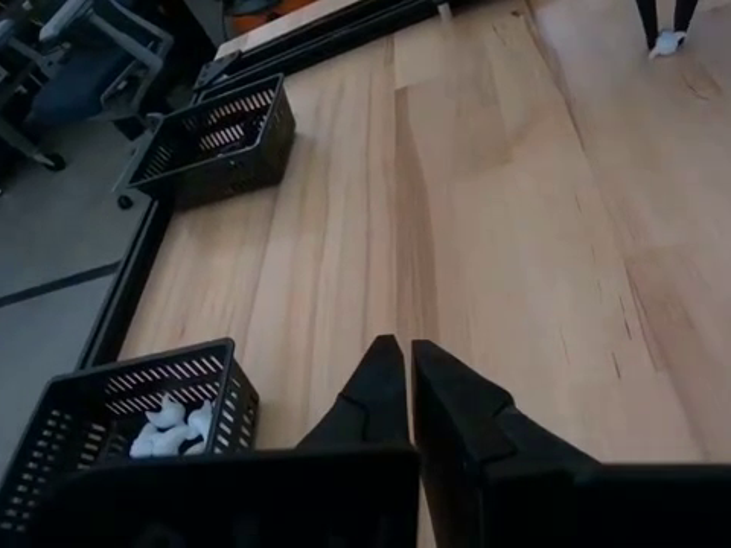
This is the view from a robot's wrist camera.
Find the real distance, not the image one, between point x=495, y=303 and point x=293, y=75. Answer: Straight line: 427 millimetres.
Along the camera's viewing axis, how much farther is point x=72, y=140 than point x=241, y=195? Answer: It's 2811 millimetres farther away.
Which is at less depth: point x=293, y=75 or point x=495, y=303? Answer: Closer: point x=495, y=303
